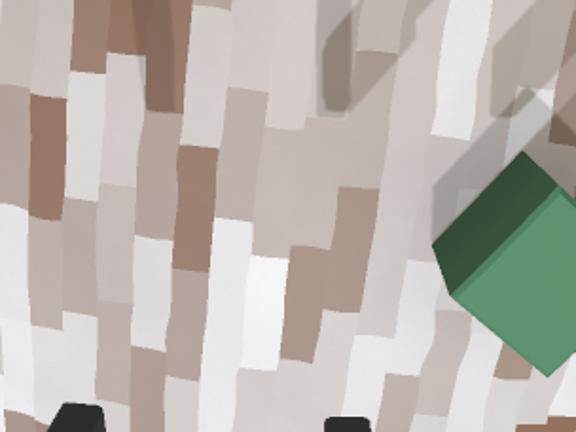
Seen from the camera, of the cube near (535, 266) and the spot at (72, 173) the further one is the spot at (72, 173).
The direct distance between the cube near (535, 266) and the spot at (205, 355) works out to 0.122 metres.
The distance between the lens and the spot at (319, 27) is 0.216 metres.
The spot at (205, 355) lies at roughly 0.256 metres from the camera.
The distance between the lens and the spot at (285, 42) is 0.219 metres.
